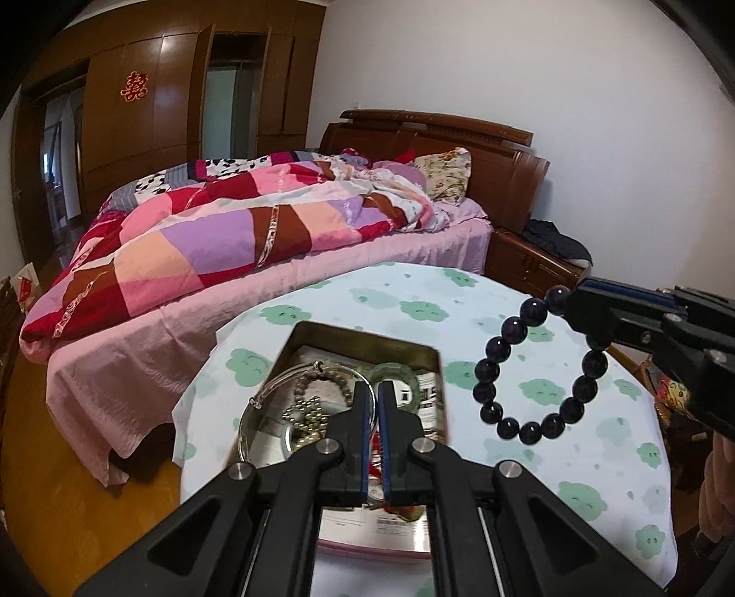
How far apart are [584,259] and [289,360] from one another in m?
1.526

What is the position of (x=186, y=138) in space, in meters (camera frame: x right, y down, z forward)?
(-1.861, -1.805, 1.977)

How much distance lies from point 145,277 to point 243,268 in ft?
0.880

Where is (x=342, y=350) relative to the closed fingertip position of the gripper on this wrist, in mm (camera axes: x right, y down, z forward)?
(-29, 1, 168)

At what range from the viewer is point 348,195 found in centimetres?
106.1

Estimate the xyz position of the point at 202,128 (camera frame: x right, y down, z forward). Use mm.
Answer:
(-1580, -1765, 1861)

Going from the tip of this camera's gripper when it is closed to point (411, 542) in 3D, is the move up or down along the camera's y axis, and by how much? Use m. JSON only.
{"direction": "down", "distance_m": 0.130}

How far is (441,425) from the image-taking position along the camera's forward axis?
0.222 metres

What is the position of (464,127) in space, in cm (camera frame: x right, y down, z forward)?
(60.0, -121.0, 144.0)

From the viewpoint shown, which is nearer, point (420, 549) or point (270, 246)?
point (420, 549)

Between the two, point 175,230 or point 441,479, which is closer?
point 441,479

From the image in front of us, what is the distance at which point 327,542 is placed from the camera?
11.8 cm

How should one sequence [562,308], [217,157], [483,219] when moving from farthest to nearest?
[217,157]
[483,219]
[562,308]

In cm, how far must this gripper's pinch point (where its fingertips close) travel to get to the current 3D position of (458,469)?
6.9

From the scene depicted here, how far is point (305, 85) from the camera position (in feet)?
7.982

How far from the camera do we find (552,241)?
49.36 inches

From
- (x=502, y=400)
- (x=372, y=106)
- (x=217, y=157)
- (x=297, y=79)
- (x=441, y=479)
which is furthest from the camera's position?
(x=217, y=157)

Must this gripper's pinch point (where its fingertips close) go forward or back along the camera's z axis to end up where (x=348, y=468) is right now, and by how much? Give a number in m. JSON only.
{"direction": "back", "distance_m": 0.058}

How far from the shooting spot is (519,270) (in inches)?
52.23

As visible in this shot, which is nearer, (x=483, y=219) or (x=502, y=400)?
(x=502, y=400)

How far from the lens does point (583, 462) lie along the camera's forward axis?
21.0 cm

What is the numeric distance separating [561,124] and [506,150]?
434 mm

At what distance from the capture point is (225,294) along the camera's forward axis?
63.2cm

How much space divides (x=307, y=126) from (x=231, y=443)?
3.621 m

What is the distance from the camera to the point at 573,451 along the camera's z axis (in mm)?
224

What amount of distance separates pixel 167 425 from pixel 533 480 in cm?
93.6

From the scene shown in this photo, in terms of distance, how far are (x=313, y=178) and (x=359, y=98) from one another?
1804 mm
